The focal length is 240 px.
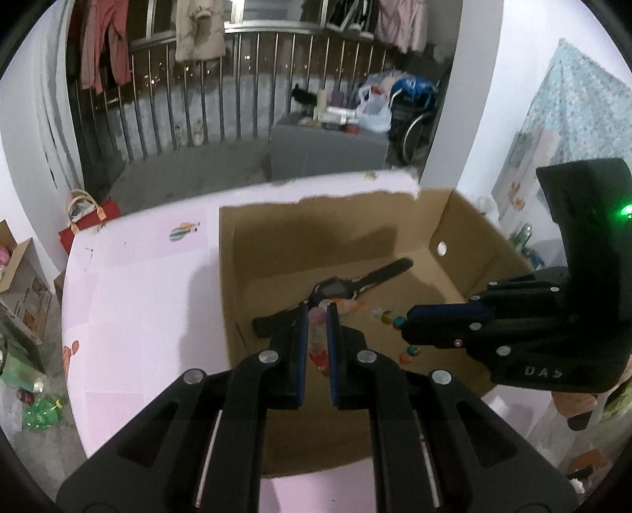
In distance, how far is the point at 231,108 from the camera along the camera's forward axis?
172.0 centimetres

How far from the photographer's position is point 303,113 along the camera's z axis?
117.4 centimetres

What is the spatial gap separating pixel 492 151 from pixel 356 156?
0.87 meters

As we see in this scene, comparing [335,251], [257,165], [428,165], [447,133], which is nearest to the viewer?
[335,251]

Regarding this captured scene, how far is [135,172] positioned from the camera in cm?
146.2

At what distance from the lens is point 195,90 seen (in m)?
1.47

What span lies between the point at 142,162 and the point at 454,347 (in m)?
2.32

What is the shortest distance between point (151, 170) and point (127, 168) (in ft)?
1.19

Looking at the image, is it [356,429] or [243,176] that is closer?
[356,429]

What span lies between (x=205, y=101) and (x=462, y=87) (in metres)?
1.88

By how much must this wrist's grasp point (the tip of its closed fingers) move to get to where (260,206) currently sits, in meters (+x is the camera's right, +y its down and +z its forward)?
(-0.054, -0.078, 0.092)

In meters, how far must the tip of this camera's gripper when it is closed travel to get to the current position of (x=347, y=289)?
0.15

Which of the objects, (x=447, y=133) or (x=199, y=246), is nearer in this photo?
(x=199, y=246)

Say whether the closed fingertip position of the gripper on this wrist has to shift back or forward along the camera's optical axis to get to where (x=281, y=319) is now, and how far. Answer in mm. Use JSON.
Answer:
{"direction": "forward", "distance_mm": 120}

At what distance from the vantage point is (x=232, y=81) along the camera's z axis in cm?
155.7

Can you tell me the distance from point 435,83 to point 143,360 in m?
2.02

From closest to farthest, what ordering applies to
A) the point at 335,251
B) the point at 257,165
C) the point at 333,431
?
1. the point at 333,431
2. the point at 335,251
3. the point at 257,165

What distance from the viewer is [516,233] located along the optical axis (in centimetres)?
121.8

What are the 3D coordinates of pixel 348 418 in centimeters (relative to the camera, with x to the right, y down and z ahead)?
(2.9, 15.5, 18.6)

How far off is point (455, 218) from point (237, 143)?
199.1cm

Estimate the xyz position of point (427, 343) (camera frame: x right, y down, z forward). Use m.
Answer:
(0.064, 0.054, 0.124)

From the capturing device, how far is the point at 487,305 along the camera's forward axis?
0.411 feet

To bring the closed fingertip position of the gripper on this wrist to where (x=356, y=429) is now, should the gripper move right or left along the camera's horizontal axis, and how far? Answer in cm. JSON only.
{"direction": "right", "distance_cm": 3.6}

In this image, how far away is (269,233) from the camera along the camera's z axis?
0.25 meters

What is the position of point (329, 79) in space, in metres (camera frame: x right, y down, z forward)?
(0.104, -1.562, 1.789)

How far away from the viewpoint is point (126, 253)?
11.78 inches

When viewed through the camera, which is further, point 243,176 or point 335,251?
point 243,176
